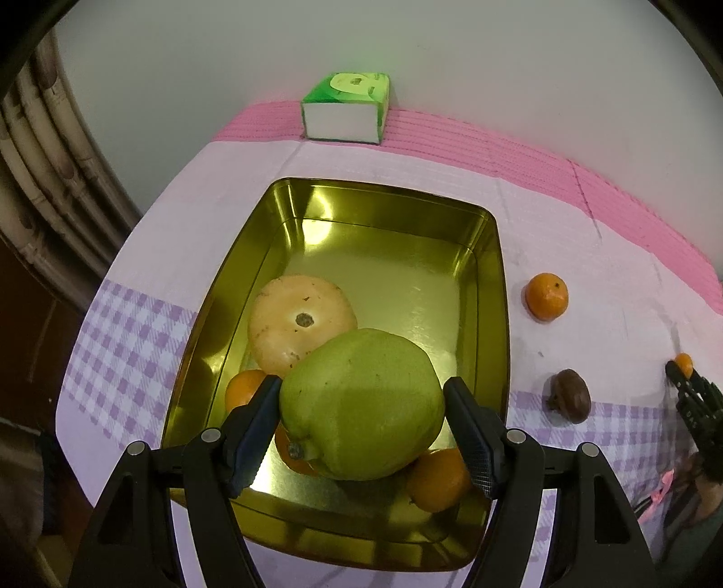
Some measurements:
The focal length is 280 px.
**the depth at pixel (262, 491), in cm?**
14.1 centimetres.

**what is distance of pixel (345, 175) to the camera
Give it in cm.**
27.0 centimetres.

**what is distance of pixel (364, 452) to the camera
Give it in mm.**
84 millimetres.

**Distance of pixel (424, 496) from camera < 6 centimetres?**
No.

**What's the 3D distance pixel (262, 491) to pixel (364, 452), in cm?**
11.1 centimetres.

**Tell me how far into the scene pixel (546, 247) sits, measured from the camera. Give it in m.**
0.234 metres.

